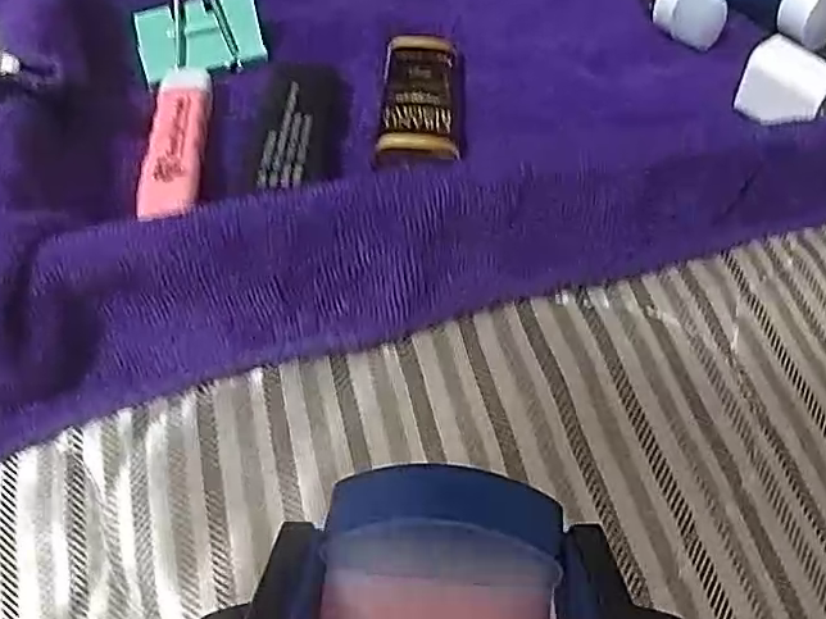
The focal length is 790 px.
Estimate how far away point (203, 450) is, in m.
0.164
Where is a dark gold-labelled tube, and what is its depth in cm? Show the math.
Position in the image: (421, 100)
Edge pixels: (382, 101), (461, 101)
Size in the image = 461 - 382 = 79 px
Actual size ≈ 2.3 cm
Distance from the camera = focal length · actual size / size in the image = 790 · 2.3 / 79 = 23.0 cm
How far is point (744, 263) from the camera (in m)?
0.212
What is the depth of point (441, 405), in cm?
17.6
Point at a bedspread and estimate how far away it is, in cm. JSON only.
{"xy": [709, 431], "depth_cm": 17.6}
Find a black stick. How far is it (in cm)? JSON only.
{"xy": [289, 126], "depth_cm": 21.1}
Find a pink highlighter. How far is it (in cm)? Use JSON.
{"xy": [173, 142], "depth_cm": 20.3}
